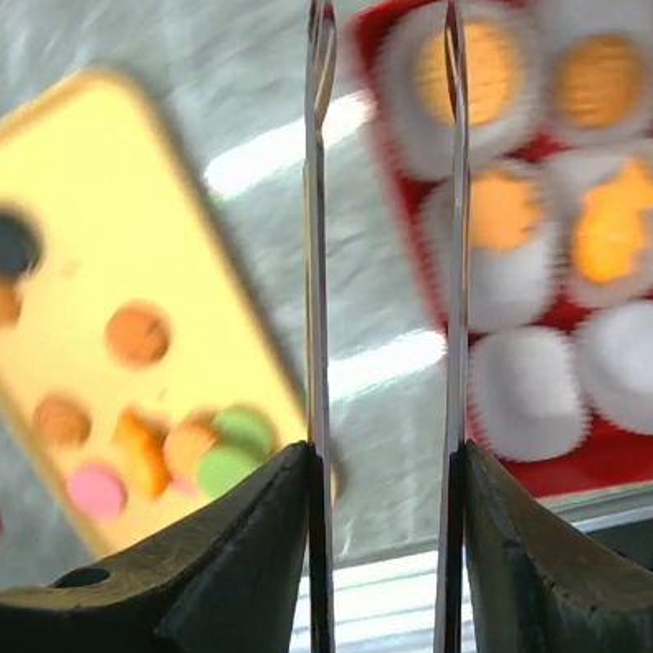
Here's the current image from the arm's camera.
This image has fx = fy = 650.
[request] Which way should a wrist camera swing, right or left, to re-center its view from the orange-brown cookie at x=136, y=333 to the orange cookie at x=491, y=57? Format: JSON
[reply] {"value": "right"}
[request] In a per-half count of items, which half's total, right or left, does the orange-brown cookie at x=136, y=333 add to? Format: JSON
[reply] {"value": "left"}
